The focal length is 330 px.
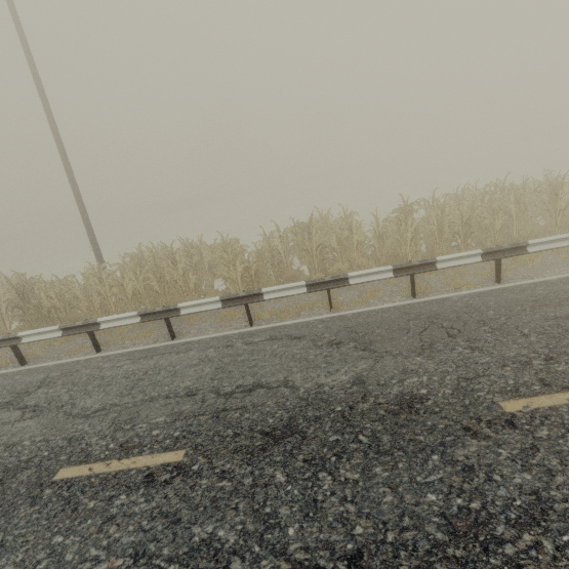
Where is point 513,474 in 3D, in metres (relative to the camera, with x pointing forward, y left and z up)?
(3.16, -2.28, -1.89)

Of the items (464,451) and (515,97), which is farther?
(515,97)

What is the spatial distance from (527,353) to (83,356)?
9544mm

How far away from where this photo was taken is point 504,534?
2.72 metres

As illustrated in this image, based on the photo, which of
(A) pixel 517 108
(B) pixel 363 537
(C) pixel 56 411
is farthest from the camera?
(A) pixel 517 108

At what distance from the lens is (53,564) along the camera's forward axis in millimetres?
3418

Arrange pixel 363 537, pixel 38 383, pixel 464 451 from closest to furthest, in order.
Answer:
pixel 363 537 < pixel 464 451 < pixel 38 383

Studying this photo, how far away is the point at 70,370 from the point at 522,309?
376 inches

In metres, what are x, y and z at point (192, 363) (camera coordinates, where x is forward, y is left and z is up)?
(6.70, 1.84, -1.58)

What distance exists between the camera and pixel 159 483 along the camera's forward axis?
4040mm

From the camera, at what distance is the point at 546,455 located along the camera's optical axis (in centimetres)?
324

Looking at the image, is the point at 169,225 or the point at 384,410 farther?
the point at 169,225

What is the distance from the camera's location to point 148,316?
802 cm

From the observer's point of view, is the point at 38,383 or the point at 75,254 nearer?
the point at 38,383

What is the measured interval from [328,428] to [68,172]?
14321 millimetres

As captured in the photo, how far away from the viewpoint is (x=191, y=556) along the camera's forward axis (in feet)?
10.4

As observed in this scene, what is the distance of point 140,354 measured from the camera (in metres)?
7.69

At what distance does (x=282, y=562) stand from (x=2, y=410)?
639 centimetres

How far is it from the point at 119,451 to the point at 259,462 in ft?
7.01
